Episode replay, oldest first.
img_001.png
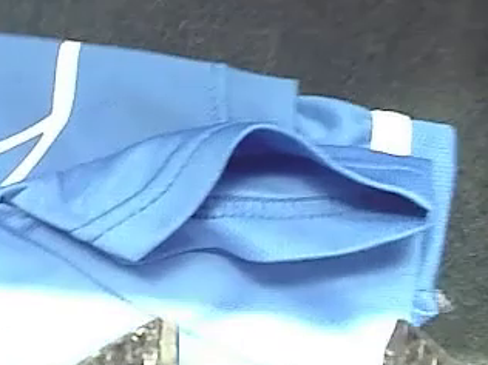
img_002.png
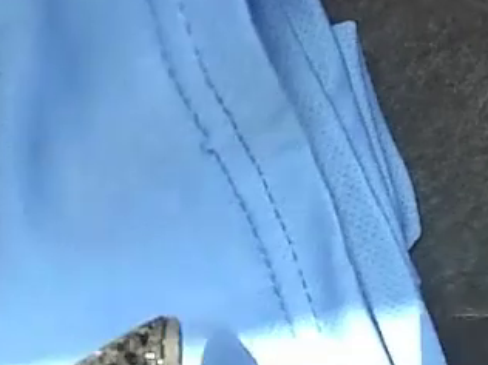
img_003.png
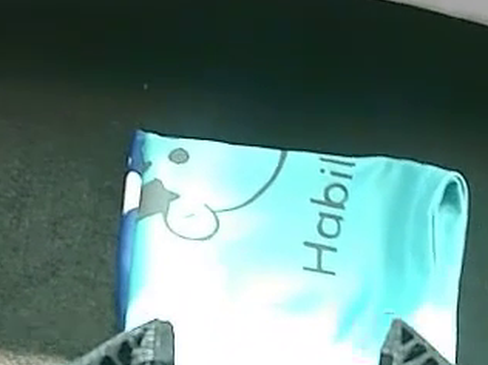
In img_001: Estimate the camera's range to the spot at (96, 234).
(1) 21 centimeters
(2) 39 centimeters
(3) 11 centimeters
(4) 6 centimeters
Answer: (1)
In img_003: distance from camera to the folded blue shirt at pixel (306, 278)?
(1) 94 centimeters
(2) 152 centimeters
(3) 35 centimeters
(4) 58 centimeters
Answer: (3)
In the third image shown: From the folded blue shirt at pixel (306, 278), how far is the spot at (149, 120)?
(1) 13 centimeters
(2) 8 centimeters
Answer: (1)
